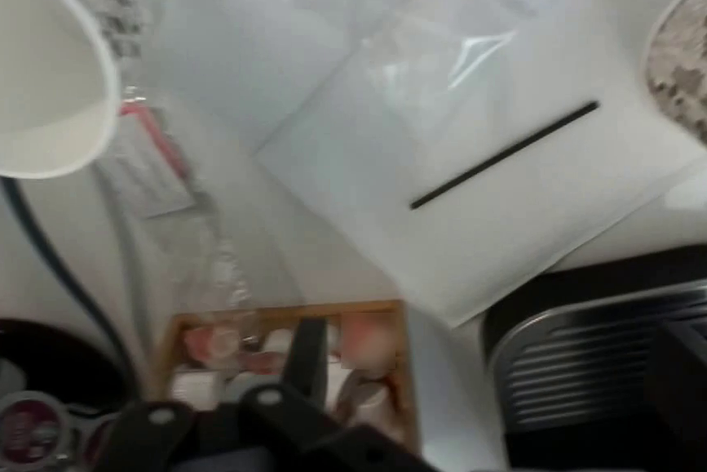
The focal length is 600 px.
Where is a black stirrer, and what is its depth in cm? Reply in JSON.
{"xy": [503, 154], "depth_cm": 34.8}
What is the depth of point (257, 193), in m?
0.371
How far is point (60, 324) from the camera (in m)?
0.449
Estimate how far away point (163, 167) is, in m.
0.354
